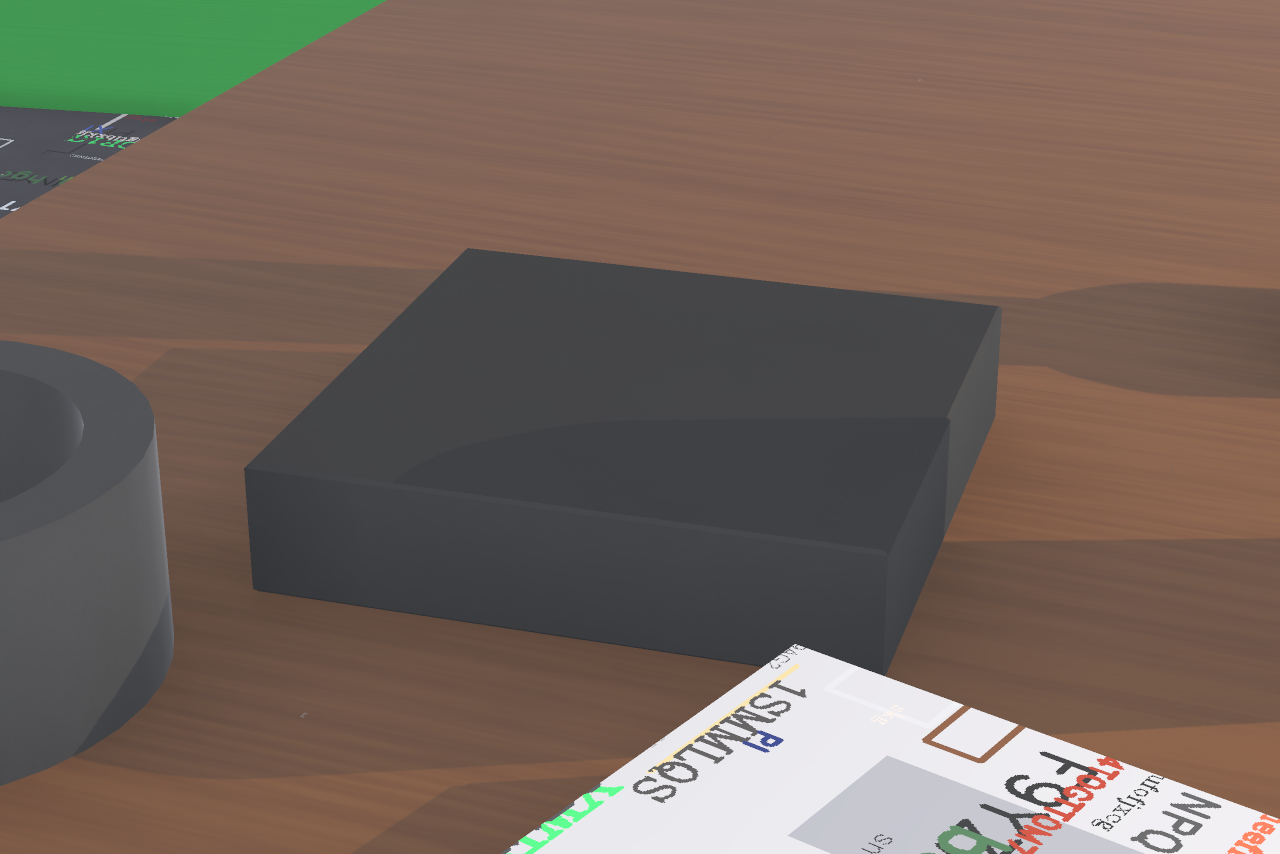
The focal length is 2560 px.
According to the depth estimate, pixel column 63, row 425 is 506 mm from the camera.
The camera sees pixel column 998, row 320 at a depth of 589 mm.
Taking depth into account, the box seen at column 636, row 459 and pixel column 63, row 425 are 114 mm apart.
